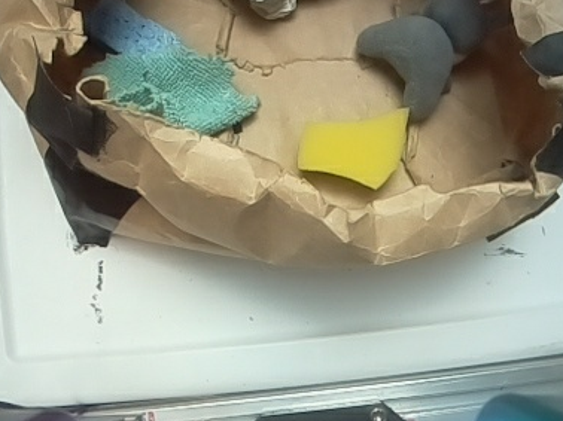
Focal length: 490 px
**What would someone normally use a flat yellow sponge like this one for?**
It is normally used for wiping and cleaning surfaces or dishes.

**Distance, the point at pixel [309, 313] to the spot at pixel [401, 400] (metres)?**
0.074

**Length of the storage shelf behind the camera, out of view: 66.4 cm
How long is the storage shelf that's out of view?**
66.4 cm

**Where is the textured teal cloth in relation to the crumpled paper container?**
The teal cloth is inside the paper container.

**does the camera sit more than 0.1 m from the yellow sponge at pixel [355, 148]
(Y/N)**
Y

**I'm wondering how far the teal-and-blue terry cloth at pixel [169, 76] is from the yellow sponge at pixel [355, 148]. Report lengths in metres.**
0.107

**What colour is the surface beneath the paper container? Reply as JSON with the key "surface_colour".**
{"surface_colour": "white"}

